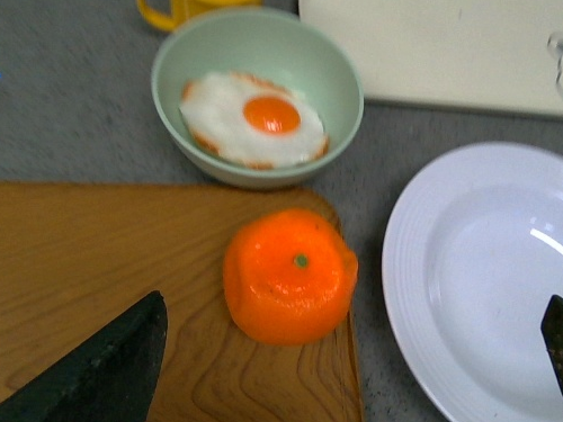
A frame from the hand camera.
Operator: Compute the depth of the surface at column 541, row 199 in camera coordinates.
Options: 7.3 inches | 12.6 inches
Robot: 12.6 inches
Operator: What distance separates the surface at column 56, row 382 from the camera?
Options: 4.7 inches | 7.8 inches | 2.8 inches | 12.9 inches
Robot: 2.8 inches
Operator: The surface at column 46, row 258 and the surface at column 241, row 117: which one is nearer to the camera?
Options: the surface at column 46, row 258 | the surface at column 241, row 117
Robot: the surface at column 46, row 258
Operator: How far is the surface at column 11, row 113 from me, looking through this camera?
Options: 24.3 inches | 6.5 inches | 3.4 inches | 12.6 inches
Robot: 12.6 inches
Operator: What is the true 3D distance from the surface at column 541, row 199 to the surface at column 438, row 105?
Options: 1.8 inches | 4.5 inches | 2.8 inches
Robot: 4.5 inches
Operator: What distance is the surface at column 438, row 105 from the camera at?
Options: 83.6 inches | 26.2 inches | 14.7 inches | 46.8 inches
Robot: 14.7 inches
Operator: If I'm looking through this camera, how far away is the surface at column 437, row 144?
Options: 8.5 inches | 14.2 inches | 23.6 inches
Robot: 14.2 inches
